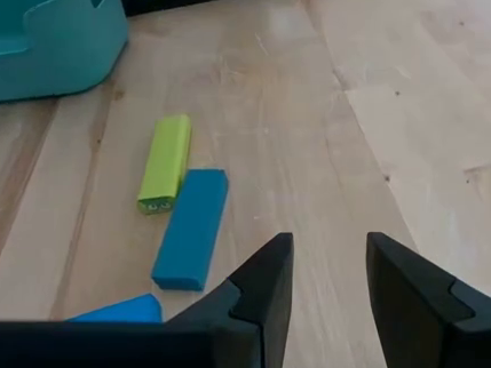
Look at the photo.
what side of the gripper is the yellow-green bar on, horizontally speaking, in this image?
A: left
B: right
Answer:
A
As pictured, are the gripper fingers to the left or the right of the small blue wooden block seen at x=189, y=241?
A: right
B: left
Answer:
A
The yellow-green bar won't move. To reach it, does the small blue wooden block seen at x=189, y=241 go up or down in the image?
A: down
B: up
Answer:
B
